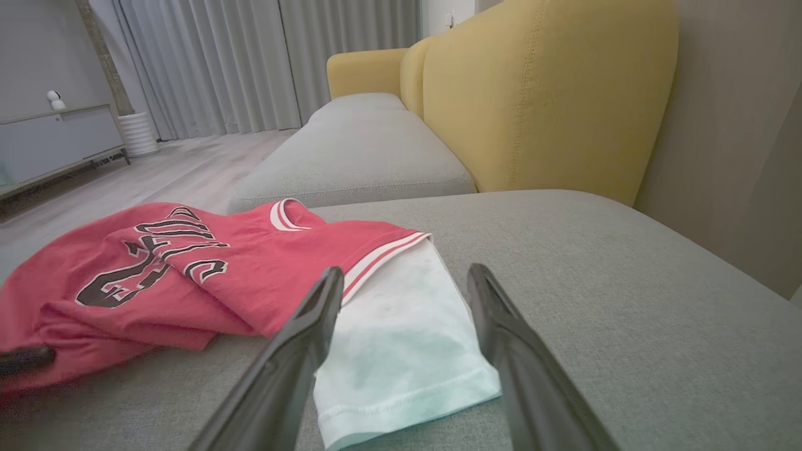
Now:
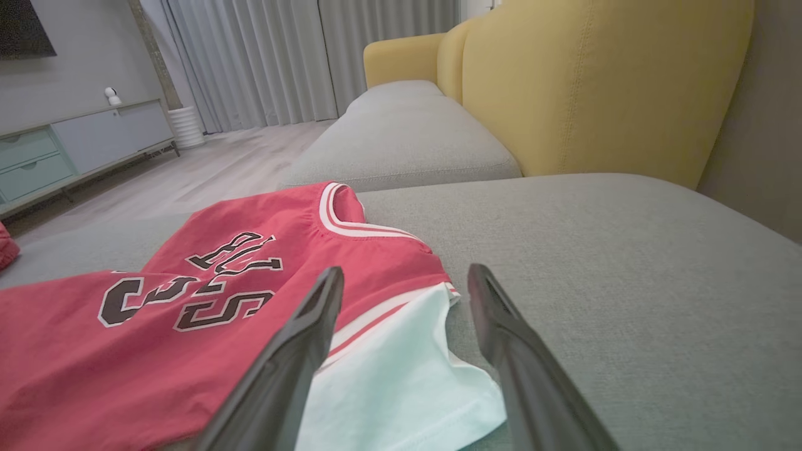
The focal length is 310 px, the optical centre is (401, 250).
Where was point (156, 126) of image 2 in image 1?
[105, 133]
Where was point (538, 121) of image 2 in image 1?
[489, 138]
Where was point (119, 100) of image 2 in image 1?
[63, 104]
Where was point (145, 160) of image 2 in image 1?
[91, 168]
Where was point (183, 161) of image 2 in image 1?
[134, 170]
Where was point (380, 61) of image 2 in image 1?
[343, 73]
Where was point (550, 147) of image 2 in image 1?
[500, 164]
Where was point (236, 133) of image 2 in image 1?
[193, 141]
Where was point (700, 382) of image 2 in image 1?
[620, 395]
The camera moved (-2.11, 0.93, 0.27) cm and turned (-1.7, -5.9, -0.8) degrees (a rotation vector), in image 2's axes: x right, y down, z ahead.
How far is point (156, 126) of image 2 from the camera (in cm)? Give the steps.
Match in image 1: (105, 133)
Lens distortion: too large to triangulate
Estimated depth ≈ 255.7 cm
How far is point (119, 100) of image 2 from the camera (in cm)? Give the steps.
Match in image 1: (63, 104)
Lens distortion: too large to triangulate
Estimated depth ≈ 254.3 cm
